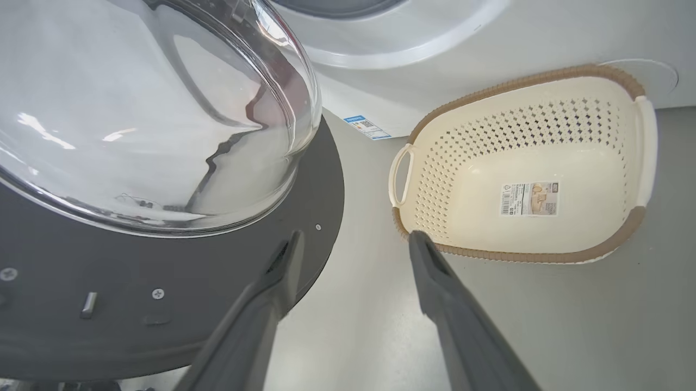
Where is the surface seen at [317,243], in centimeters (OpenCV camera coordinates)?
(-3.4, 2.8, 30.2)

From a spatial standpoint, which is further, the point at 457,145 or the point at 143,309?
the point at 457,145

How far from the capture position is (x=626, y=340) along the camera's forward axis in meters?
0.31

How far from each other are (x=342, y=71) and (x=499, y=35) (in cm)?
24.7

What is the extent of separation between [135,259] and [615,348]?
50.8 cm

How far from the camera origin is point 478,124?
1.436 ft

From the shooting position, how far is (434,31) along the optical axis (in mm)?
340

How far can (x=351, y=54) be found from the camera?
1.414ft

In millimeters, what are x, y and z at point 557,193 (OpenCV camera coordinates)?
(319, -39, 403)

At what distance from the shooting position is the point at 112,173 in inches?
7.01

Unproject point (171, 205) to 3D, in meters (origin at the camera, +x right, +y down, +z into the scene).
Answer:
(-0.133, -0.010, 0.202)

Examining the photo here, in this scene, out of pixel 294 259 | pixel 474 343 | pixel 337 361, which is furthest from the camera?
pixel 337 361

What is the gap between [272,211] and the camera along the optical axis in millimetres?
276

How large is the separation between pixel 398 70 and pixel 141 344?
1.458ft

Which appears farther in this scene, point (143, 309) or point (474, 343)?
point (143, 309)

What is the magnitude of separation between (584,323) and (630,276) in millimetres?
81

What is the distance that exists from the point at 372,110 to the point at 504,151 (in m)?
0.27

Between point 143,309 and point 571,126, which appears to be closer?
point 143,309

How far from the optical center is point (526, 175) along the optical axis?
0.44m

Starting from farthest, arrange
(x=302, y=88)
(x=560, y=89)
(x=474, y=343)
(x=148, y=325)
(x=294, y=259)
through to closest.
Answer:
(x=560, y=89), (x=302, y=88), (x=148, y=325), (x=294, y=259), (x=474, y=343)

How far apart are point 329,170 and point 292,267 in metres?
0.28

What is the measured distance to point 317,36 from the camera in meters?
0.42

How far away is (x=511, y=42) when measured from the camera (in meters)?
0.30
